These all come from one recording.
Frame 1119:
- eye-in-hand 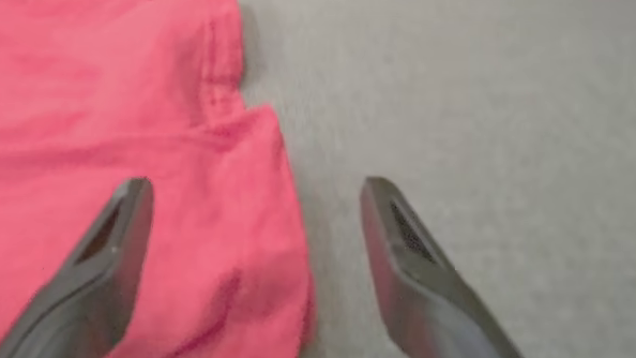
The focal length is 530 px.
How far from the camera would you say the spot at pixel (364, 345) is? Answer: 139mm.
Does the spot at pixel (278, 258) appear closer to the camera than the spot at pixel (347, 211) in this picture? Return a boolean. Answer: True
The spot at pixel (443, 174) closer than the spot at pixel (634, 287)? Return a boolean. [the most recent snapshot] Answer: False
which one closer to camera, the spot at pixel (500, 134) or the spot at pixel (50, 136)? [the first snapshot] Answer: The spot at pixel (50, 136).
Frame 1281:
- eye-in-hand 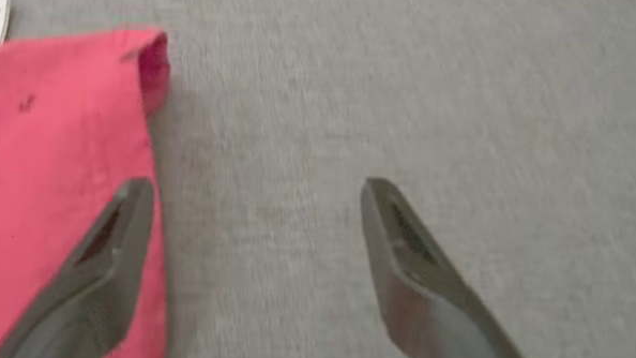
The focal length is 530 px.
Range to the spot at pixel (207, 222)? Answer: 157mm.
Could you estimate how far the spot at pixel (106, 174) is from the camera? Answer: 135mm.
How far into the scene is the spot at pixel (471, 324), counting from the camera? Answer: 78mm.
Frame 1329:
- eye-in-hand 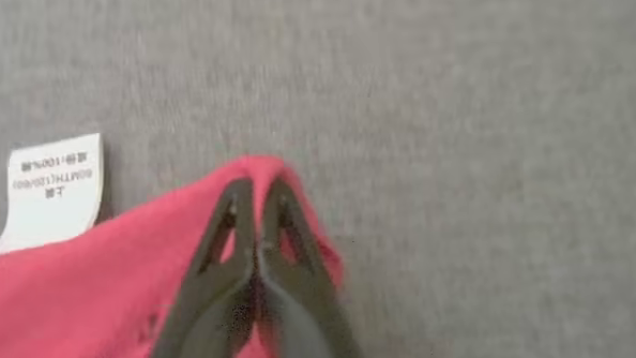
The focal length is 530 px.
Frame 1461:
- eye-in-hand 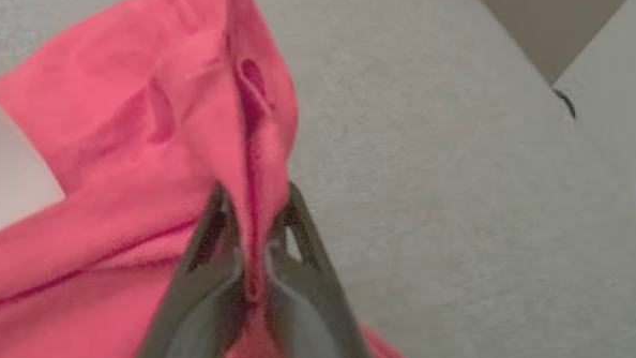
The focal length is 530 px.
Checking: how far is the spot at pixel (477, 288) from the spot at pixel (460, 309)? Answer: 13mm.
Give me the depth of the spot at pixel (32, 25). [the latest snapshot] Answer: 241mm.
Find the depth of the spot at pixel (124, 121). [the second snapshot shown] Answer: 137mm.
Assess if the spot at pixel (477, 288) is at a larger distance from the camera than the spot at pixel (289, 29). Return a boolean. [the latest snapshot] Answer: False
